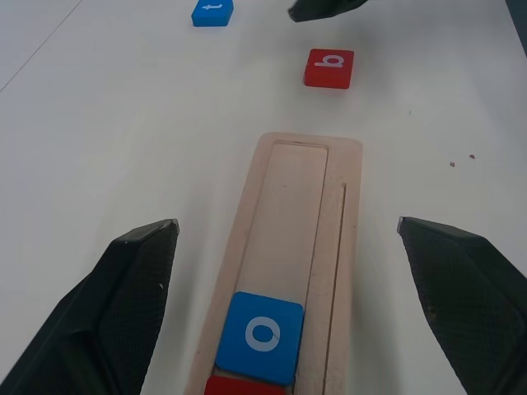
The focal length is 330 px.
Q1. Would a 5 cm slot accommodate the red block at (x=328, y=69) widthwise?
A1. yes

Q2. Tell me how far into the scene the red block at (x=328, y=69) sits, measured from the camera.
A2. approx. 22 cm

